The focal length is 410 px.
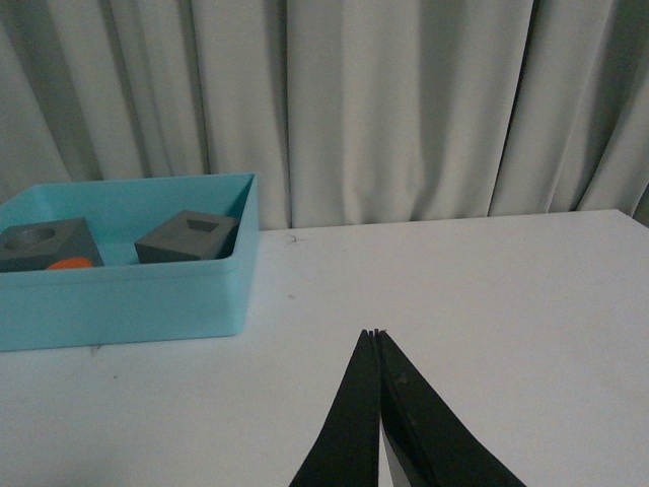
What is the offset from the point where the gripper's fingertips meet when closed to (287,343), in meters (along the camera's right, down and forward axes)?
(-0.048, 0.079, 0.332)

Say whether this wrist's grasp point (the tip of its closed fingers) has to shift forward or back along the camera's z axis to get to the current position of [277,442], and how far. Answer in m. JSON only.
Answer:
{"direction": "forward", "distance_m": 0.233}

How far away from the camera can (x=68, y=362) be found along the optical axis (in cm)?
41.6

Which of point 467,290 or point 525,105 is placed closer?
point 467,290

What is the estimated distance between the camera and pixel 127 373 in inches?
15.76

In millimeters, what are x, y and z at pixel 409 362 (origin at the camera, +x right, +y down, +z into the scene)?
(17, 24, 83)

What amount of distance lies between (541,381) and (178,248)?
392mm

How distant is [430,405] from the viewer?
7.2cm

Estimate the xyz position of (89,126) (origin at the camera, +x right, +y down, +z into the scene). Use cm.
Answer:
(-31.2, -16.2, 53.0)

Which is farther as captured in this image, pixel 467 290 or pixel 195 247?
pixel 467 290

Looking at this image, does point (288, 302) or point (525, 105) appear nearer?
point (288, 302)

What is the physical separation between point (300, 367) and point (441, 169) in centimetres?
37.0

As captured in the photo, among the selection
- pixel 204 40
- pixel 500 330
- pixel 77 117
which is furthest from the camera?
pixel 77 117

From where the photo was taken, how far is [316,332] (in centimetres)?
44.6

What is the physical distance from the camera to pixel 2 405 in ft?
1.22

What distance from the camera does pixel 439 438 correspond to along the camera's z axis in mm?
65

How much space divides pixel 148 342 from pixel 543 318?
1.446 ft

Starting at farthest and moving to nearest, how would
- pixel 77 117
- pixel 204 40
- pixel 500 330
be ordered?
pixel 77 117
pixel 204 40
pixel 500 330

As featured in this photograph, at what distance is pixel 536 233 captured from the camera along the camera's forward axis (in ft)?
2.02

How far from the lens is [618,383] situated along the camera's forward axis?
37.4cm

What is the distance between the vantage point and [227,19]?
1.580 feet

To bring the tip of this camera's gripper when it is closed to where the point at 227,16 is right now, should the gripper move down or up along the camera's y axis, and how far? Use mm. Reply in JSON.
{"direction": "up", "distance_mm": 300}

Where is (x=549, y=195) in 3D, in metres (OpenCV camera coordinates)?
(0.357, -0.085, 0.640)

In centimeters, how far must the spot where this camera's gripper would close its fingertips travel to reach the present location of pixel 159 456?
30.4

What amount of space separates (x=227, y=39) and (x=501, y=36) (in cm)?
33.9

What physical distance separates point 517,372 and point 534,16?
433 mm

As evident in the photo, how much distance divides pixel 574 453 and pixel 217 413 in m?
0.30
